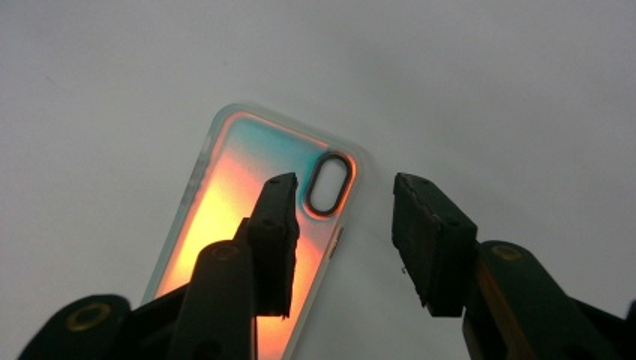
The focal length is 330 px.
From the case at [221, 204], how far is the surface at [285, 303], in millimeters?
Looks like 94 mm.
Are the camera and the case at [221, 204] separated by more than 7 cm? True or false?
true
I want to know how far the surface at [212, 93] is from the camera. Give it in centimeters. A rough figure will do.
16 cm.
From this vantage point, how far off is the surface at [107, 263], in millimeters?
Approximately 161 mm.
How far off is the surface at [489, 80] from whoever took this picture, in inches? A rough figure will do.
6 in from the camera.
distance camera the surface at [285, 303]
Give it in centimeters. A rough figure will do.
Roughly 7 cm.
